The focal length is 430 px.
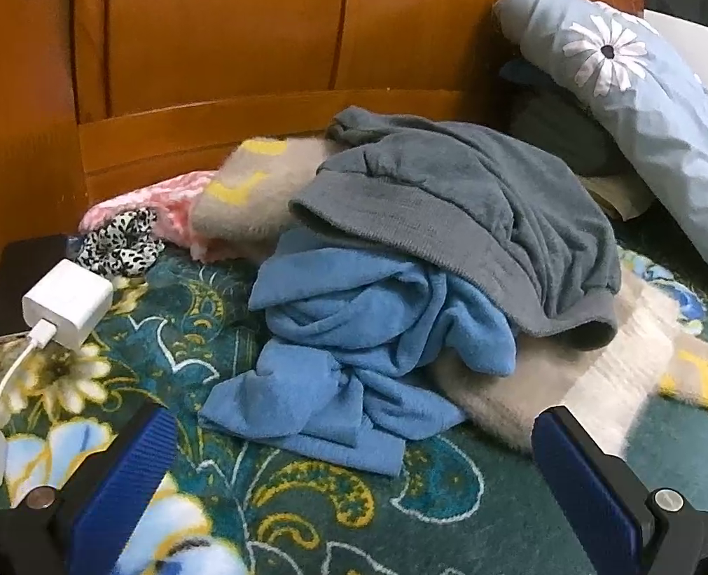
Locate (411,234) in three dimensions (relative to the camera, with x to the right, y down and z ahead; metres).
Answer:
(0.031, -0.028, 0.228)

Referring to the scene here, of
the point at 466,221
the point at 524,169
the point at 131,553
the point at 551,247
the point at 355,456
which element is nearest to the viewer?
the point at 131,553

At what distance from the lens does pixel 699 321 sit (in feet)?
1.169

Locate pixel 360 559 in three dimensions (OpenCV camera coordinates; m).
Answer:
(0.003, 0.123, 0.167)

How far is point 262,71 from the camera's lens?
41.5 centimetres

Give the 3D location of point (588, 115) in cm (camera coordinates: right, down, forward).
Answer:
(32.9, -23.8, 50.3)

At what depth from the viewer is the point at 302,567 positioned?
0.159m

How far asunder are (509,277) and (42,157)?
0.402 metres

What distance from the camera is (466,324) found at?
21.7cm

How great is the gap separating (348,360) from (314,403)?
1.55 inches

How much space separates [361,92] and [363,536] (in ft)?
1.617

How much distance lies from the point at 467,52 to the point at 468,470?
0.589 metres

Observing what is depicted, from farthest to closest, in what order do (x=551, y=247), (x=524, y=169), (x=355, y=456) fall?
(x=524, y=169)
(x=551, y=247)
(x=355, y=456)

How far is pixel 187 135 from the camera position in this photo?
40.1cm

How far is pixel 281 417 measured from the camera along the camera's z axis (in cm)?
19.8

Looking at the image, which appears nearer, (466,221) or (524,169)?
(466,221)

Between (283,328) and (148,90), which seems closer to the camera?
(283,328)

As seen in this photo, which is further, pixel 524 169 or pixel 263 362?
pixel 524 169

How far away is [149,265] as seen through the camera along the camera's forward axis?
1.014 ft

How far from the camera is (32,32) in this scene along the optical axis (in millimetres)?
248

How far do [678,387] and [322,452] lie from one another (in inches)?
10.88

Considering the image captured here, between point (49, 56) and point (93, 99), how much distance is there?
6.4cm

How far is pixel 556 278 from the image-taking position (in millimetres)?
263
